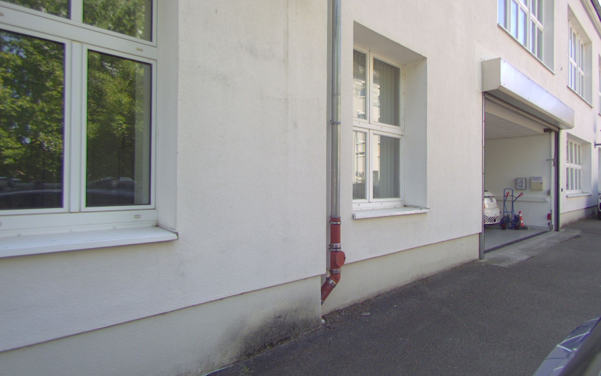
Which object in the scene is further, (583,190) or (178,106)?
(583,190)

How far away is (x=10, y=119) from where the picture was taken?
225 inches

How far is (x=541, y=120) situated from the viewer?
9.21 meters

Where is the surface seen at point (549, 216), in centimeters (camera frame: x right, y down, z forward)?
(807, 88, 1095)

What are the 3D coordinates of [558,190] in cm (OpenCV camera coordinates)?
(830, 8, 1083)

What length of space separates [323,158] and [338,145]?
272 mm

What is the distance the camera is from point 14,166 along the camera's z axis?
38.2 feet

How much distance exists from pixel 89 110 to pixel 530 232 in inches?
451

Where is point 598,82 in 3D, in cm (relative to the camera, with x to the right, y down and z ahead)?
(1343, -455, 1506)

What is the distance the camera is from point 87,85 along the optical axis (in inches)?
94.9

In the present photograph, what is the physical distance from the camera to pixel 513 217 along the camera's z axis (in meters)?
10.8

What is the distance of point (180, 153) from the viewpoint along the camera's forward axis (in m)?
2.45

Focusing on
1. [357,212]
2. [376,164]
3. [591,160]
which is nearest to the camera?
[357,212]

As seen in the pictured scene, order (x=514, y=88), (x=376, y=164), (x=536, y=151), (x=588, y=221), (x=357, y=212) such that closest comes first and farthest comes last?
(x=357, y=212), (x=376, y=164), (x=514, y=88), (x=536, y=151), (x=588, y=221)

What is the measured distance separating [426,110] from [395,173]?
1.13 meters

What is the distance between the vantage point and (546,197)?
10960 millimetres

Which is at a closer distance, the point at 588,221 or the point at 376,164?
the point at 376,164

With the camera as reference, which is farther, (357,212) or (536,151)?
(536,151)

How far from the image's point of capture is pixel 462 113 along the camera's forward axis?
5.96 metres

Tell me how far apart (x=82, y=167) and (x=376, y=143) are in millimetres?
4177

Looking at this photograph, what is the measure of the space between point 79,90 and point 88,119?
0.67ft

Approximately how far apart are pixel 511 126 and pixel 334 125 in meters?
8.61

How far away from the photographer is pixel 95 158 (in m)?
2.46
